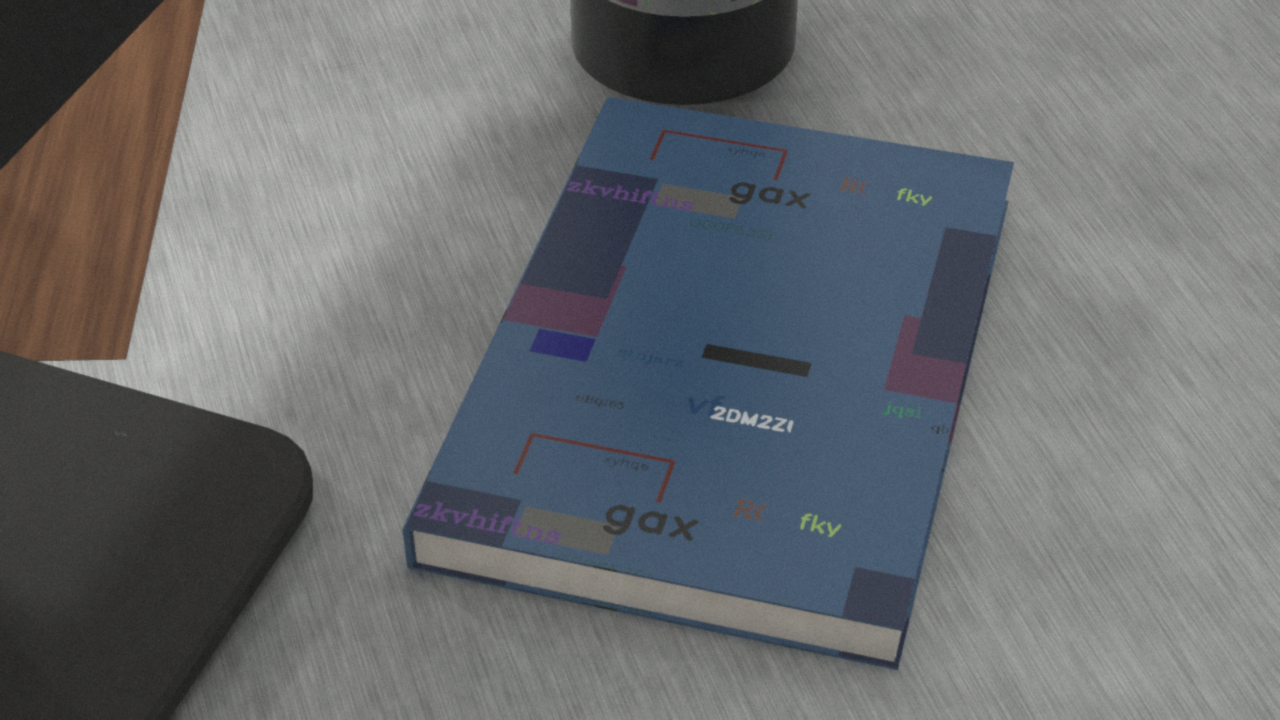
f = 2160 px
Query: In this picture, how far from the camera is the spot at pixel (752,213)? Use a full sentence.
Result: The z-distance from the camera to the spot at pixel (752,213) is 0.737m.
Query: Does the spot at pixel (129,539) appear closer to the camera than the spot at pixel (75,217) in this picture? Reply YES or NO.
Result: YES
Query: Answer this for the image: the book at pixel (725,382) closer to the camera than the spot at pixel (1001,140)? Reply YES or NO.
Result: YES
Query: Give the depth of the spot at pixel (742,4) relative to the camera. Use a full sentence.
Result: The depth of the spot at pixel (742,4) is 0.787m.
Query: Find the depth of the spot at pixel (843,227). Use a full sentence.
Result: The camera sees the spot at pixel (843,227) at a depth of 0.731m.
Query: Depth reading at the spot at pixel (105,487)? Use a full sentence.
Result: The range from the camera to the spot at pixel (105,487) is 0.657m.
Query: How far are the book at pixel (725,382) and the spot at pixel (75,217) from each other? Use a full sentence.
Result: The distance from the book at pixel (725,382) to the spot at pixel (75,217) is 0.251m.
